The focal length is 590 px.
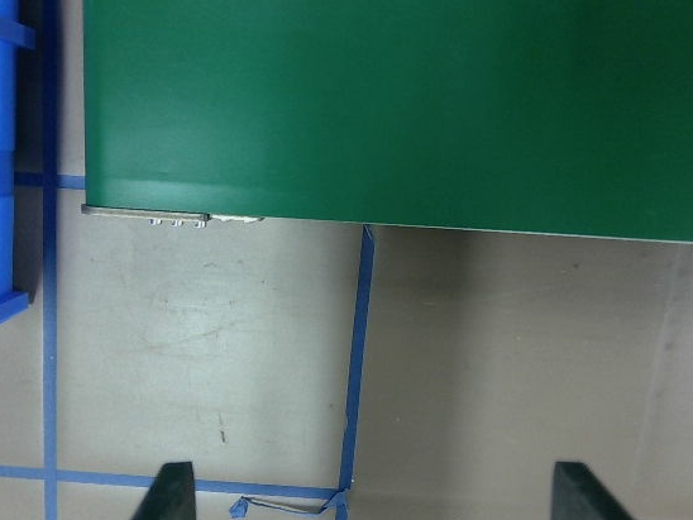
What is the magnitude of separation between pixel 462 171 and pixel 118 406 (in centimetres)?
33.1

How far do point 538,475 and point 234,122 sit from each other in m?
0.379

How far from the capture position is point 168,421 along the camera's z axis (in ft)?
1.589

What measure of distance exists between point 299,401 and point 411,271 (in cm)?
14.1

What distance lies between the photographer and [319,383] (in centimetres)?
48.0

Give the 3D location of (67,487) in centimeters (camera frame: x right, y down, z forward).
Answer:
(-23.6, 19.3, 49.6)

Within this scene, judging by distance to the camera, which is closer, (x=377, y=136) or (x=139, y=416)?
(x=377, y=136)

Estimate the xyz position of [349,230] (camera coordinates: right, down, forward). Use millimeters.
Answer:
(2, -22, 453)

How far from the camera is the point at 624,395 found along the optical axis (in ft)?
1.598

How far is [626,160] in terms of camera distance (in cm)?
38.6

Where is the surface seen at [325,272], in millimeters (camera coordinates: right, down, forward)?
(-16, 10, 460)

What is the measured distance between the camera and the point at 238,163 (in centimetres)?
37.6

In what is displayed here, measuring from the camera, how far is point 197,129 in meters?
0.372

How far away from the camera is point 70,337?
1.533 ft

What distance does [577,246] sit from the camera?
0.458 metres

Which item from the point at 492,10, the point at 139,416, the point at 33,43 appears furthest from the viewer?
the point at 139,416

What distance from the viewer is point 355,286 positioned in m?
0.463

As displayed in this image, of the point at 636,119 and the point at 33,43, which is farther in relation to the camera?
the point at 33,43

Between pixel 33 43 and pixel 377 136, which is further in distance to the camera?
pixel 33 43

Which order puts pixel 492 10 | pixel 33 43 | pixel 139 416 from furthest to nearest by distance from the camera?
pixel 139 416 → pixel 33 43 → pixel 492 10

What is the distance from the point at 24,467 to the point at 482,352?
392 millimetres

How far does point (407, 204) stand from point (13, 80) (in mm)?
292

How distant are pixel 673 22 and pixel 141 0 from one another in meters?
0.331
